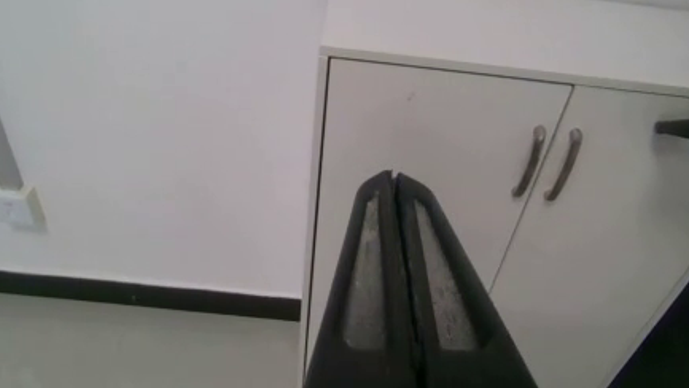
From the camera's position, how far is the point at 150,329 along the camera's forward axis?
3.862 feet

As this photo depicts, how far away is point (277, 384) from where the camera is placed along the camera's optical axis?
1.10m

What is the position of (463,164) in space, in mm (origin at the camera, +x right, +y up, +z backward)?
(136, 33, -598)

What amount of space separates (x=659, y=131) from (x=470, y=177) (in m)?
0.21

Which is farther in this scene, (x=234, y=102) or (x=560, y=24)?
(x=234, y=102)

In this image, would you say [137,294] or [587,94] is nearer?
[587,94]

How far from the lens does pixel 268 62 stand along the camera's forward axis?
0.85 m

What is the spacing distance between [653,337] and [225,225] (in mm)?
874

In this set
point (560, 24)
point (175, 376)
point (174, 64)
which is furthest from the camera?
point (175, 376)

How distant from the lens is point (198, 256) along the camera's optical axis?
1.12 meters

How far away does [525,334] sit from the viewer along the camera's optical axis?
0.79m

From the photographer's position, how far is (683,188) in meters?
0.61

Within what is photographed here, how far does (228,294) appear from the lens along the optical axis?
118.5cm

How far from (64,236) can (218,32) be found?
0.59m

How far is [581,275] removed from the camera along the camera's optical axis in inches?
27.97

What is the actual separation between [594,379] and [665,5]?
0.60 m

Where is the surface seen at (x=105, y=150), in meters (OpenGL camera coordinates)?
(-0.441, 0.080, -0.963)

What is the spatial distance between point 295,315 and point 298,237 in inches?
9.26

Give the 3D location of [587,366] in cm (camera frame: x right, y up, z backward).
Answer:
(40.1, -28.6, -83.9)

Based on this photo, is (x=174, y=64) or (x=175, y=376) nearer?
(x=174, y=64)

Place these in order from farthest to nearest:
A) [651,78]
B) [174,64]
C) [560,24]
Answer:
1. [174,64]
2. [560,24]
3. [651,78]

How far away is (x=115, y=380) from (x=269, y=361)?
323 millimetres

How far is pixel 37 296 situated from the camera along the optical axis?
121.5 centimetres
